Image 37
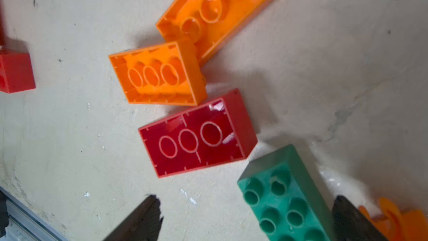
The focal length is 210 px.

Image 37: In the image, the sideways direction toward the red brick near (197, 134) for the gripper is left.
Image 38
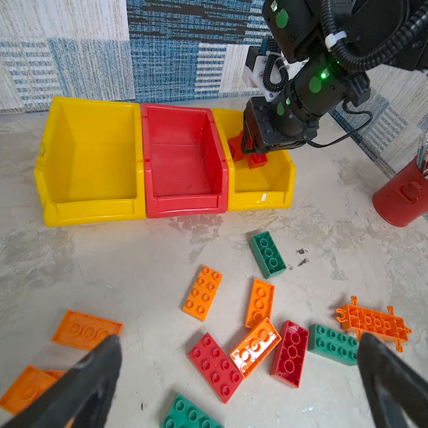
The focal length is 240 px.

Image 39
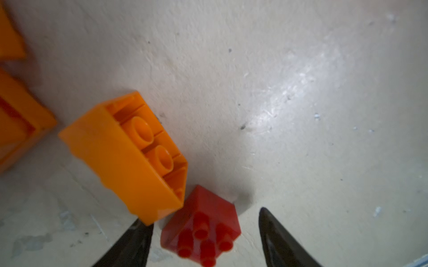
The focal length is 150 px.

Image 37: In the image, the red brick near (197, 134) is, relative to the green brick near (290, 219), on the left.
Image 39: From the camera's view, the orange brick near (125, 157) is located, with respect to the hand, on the left.
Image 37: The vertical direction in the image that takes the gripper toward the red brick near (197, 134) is up.
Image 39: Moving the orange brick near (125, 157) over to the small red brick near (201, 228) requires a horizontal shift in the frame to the right.
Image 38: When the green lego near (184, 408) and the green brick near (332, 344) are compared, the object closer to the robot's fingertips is the green lego.
